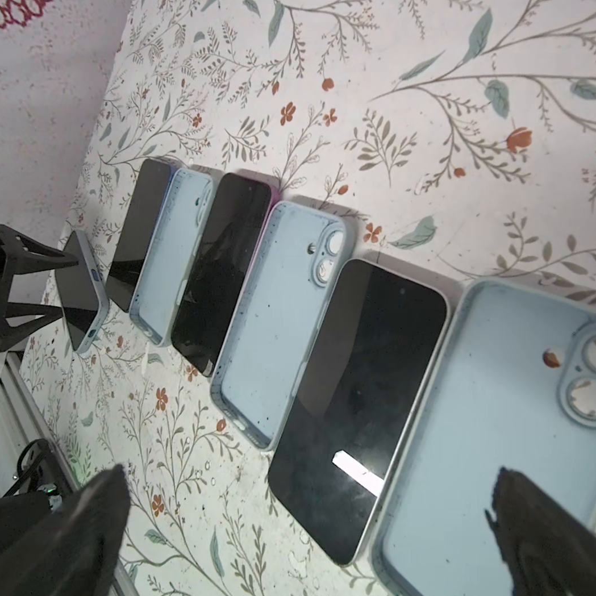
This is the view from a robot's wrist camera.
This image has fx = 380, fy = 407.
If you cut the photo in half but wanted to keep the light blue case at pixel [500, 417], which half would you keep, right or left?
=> Right.
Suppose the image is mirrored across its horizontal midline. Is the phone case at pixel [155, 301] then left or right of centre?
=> Left.
